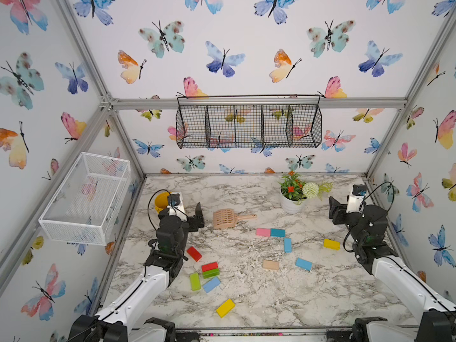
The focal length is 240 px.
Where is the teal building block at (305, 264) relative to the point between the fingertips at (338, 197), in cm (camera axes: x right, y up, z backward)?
-9.3, -25.7, -8.3
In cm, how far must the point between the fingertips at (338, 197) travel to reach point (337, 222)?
10.7
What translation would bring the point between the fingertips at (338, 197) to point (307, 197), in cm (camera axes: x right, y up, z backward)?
-7.3, -0.1, -13.4
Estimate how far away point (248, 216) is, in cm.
107.2
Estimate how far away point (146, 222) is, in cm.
106.3
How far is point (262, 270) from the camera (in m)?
0.91
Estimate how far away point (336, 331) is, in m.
0.78
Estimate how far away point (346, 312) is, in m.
0.82
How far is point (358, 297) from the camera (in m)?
0.85
